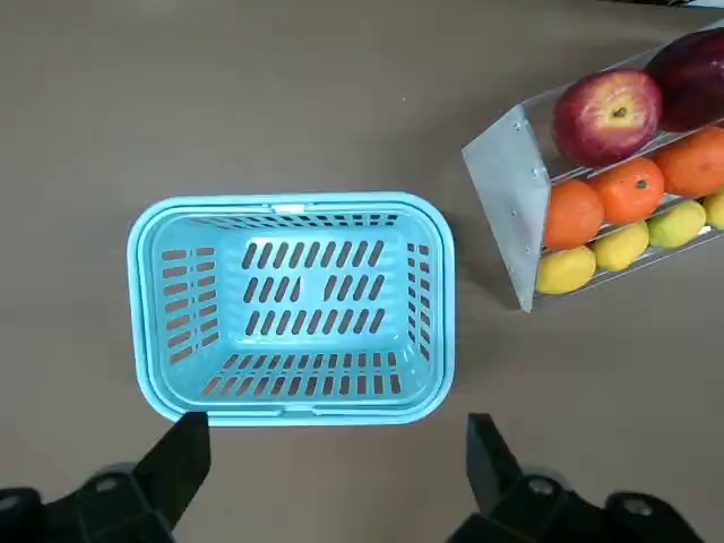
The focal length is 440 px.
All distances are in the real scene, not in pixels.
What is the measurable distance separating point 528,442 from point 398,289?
0.30 metres

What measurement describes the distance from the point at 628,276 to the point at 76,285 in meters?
0.78

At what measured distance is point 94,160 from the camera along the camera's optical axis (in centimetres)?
59.6

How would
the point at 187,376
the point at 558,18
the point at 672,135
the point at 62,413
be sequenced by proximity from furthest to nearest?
the point at 62,413
the point at 558,18
the point at 187,376
the point at 672,135

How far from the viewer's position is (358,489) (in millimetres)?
644

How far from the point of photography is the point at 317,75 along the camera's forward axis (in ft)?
1.91

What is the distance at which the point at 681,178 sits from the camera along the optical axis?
0.45 m

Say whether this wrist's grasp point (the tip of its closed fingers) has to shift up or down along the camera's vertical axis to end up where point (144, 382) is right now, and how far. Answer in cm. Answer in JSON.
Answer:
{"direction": "down", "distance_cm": 5.6}

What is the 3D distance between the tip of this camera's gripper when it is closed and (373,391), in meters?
0.33

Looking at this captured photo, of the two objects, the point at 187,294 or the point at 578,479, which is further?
the point at 578,479

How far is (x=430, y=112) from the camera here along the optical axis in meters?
0.59

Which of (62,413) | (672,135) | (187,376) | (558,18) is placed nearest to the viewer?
(672,135)

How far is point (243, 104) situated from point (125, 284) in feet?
0.98

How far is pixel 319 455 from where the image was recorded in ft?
2.10

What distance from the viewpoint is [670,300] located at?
613 mm

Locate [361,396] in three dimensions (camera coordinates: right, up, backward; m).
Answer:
(-0.003, -0.127, -0.470)

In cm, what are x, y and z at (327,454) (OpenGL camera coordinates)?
(-5.3, -25.8, -63.9)

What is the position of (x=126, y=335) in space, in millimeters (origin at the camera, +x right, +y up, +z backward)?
(-339, -82, -622)

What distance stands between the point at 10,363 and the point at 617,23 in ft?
3.15

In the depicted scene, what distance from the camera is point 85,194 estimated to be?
601 mm

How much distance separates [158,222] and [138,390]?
0.32 meters

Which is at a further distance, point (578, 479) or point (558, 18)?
point (578, 479)

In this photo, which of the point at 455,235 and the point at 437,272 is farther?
the point at 455,235

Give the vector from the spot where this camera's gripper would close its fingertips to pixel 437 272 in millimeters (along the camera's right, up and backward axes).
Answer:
(80, 56, -276)

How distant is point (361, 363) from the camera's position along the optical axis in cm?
56.6

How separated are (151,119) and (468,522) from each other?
65.0cm

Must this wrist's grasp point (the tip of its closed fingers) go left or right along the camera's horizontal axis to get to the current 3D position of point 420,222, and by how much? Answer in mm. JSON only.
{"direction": "right", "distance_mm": 64}
